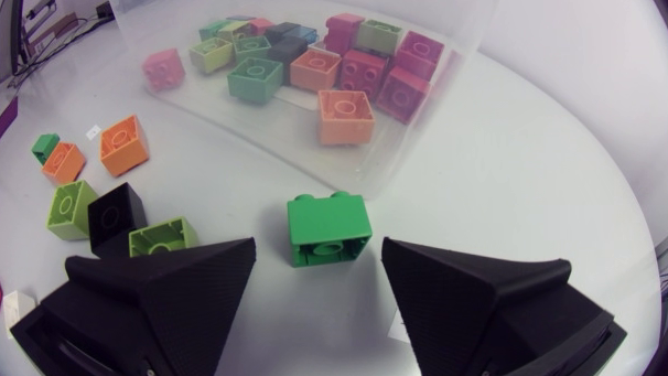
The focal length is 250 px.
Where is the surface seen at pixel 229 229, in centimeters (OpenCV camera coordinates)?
(-5.3, 2.2, 12.0)

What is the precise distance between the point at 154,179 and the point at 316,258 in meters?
0.113

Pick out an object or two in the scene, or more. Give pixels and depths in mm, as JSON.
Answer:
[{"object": "green brick", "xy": [329, 227], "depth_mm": 95}]

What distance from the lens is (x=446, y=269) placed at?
2.44 inches

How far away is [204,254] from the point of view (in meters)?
0.067

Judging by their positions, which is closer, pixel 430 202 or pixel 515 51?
pixel 430 202

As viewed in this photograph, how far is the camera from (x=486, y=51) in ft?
1.158

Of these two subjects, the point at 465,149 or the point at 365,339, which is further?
the point at 465,149

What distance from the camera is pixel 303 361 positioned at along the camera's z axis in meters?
0.090

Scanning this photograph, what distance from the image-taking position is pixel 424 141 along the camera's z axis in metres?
0.178

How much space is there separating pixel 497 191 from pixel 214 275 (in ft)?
0.611

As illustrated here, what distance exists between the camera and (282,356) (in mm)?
90

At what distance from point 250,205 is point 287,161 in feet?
0.117

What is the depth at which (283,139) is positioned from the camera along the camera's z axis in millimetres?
135

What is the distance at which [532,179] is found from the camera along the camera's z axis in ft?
0.577

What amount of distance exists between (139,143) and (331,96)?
0.124 m

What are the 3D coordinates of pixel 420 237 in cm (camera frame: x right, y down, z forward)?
(4.8, 2.8, 13.2)

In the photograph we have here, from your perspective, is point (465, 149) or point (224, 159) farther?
point (465, 149)
